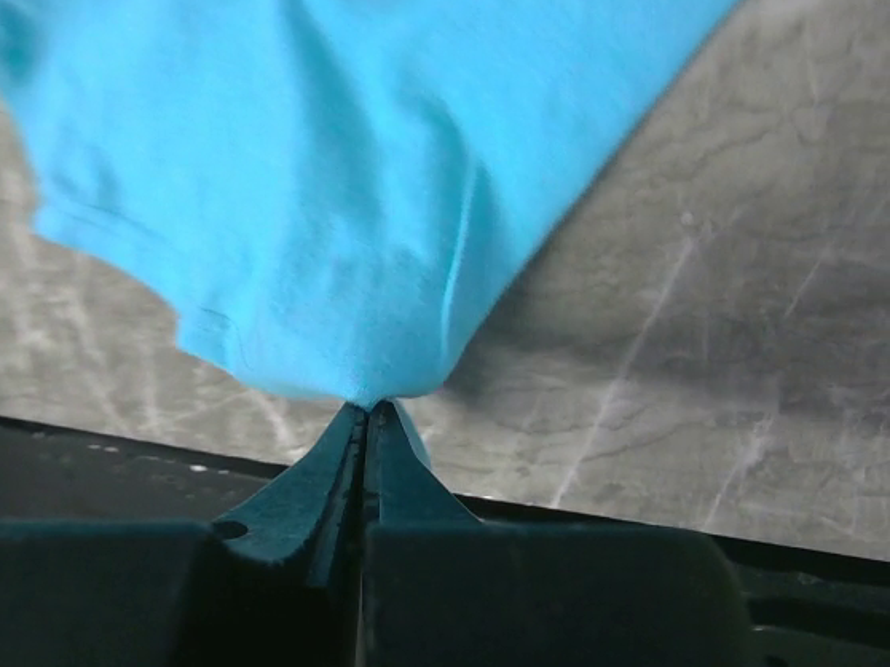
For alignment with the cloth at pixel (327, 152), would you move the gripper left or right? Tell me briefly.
left
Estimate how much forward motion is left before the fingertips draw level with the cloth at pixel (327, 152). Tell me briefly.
5.1 centimetres forward.
